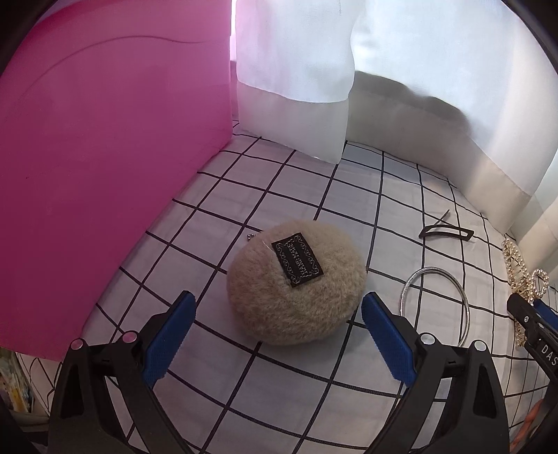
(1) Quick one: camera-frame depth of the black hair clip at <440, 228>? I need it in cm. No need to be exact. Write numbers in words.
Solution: Sixteen centimetres
